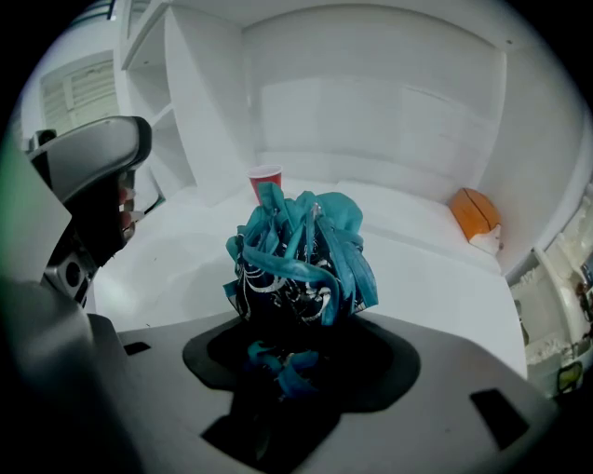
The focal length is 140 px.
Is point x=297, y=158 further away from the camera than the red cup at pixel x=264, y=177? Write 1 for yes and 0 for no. 1
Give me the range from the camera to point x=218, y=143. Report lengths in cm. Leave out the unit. 29.1
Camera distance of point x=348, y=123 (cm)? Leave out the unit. 29.4
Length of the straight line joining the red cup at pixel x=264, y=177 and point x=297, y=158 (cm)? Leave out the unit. 22.2
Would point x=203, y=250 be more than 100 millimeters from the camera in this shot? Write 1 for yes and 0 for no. 1
